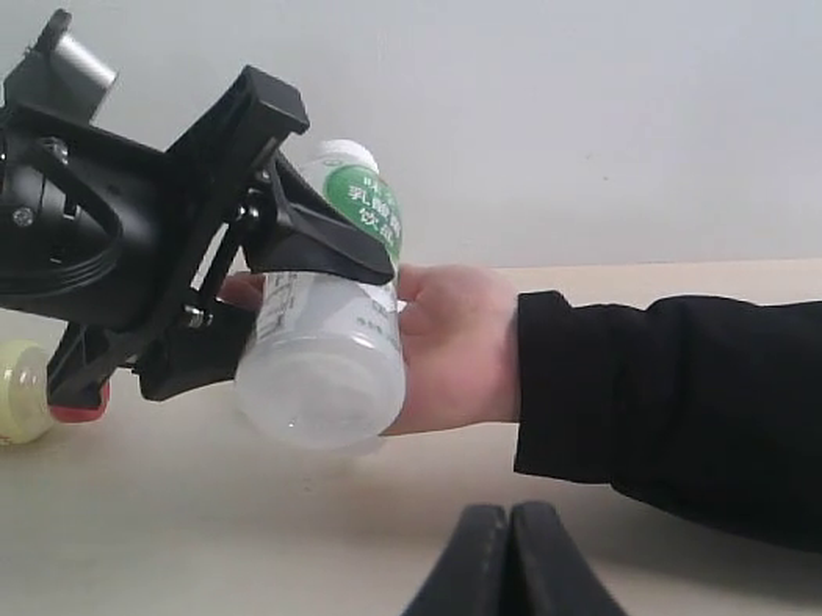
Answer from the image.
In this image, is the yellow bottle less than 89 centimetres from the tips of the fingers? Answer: Yep.
